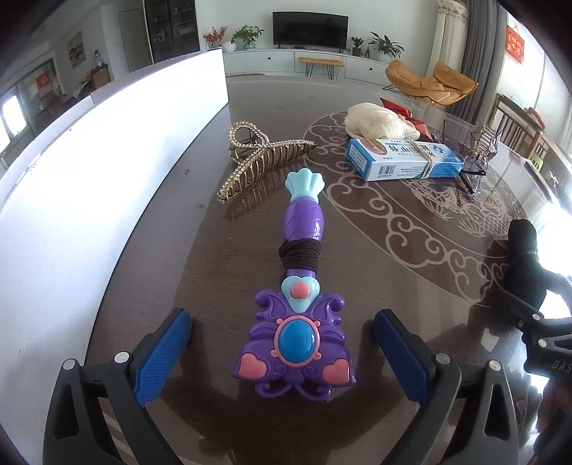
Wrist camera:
<question>depth from camera for point 329,335</question>
<answer>3.4 inches</answer>
<question>How far are point 153,222 and point 271,348 from each other?</question>
<answer>5.2 inches</answer>
<question>What is the distance between point 342,356 and point 190,306, measured point to point?</question>
<answer>3.4 inches</answer>
<question>does point 190,306 sit further than 10 inches away from the lens</question>
<answer>no</answer>
<question>How do point 271,348 and point 347,181 compare, which is closer to the camera?</question>
<answer>point 271,348</answer>
<question>Which one's further back, point 342,356 or point 377,174?</question>
<answer>point 377,174</answer>
